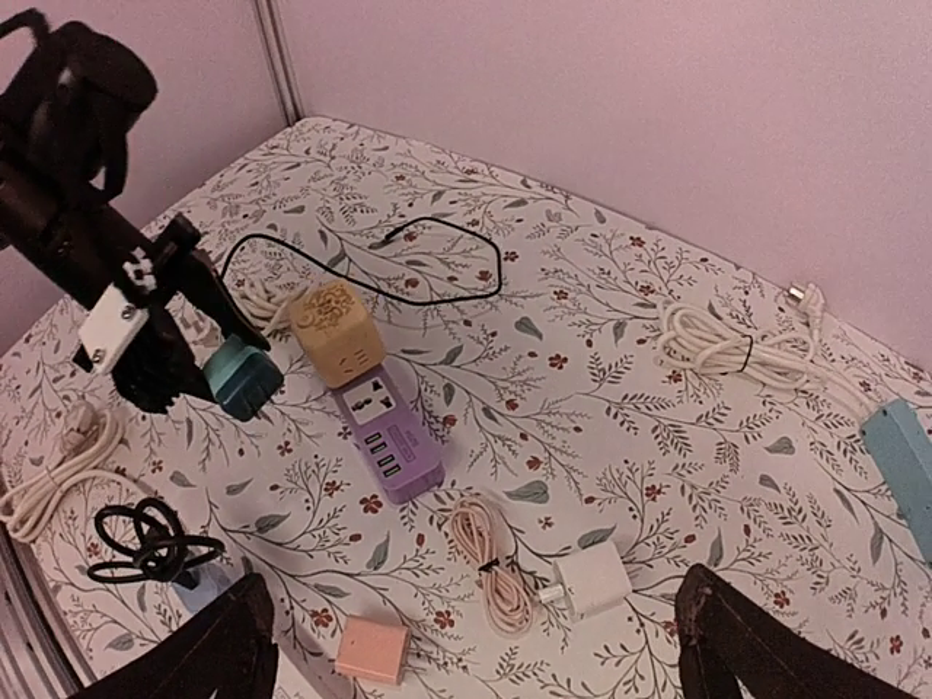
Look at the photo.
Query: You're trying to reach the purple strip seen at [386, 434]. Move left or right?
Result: left
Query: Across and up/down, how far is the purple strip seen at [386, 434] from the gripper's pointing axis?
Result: 0.061 m to the left / 0.126 m down
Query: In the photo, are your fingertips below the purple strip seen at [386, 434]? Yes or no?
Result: yes
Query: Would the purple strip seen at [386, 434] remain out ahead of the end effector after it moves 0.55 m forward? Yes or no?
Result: no
